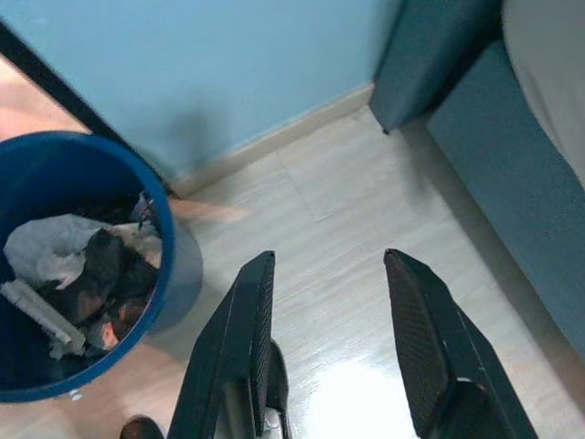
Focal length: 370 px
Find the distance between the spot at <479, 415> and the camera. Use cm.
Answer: 6.6
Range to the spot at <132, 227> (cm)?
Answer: 52.9
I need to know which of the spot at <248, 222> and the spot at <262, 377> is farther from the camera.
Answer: spot at <248, 222>
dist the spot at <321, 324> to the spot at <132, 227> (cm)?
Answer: 34.1
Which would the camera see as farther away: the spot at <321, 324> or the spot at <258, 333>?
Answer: spot at <321, 324>
